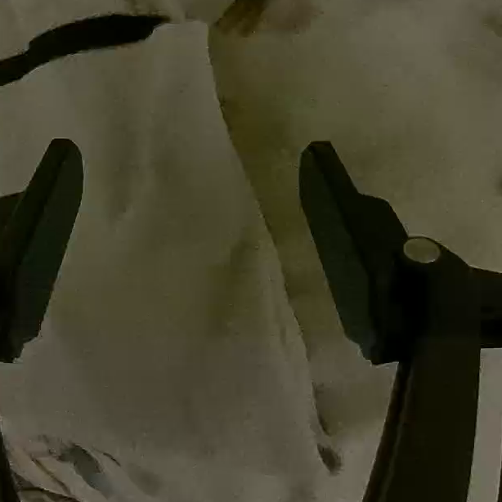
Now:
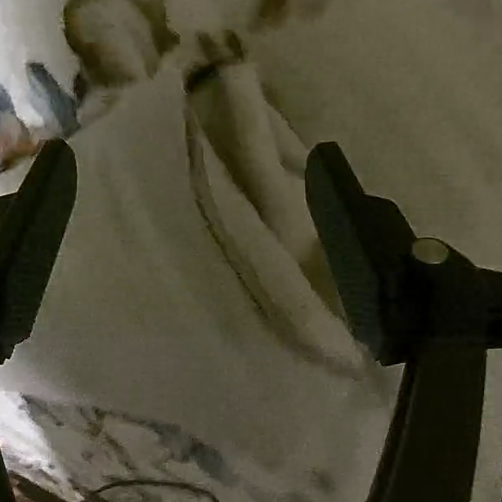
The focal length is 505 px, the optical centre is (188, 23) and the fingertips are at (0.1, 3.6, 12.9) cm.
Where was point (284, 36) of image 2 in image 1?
[255, 46]
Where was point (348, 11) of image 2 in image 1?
[336, 34]
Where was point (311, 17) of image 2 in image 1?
[291, 31]
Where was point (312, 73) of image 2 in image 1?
[280, 96]
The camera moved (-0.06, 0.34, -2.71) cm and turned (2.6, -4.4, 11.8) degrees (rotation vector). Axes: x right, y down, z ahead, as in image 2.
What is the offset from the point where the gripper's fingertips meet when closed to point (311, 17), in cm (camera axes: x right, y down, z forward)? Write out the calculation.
Same point in image 1: (291, 31)
Lens distortion: too large to triangulate
Estimated depth: about 17.3 cm
Right of the camera = (x - centre x) * depth / focal length = (311 - 188) * 17.3 / 505 = 4.2 cm
Down from the camera = (y - centre y) * depth / focal length = (17 - 23) * 17.3 / 505 = -0.2 cm
Offset = (right, down, depth) - fingertips = (4.2, -0.2, 17.3) - (0.1, 3.6, 12.9) = (4.1, -3.8, 4.4) cm
If I closed now, would that point be between the fingertips? no
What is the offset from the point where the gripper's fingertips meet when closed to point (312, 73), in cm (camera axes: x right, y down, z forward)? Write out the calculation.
Same point in image 1: (280, 96)
Lens distortion: too large to triangulate
Estimated depth: about 17.5 cm
Right of the camera = (x - centre x) * depth / focal length = (312 - 188) * 17.5 / 505 = 4.3 cm
Down from the camera = (y - centre y) * depth / focal length = (73 - 23) * 17.5 / 505 = 1.7 cm
Offset = (right, down, depth) - fingertips = (4.3, 1.7, 17.5) - (0.1, 3.6, 12.9) = (4.2, -1.9, 4.6) cm
If I closed now, would that point be between the fingertips? no
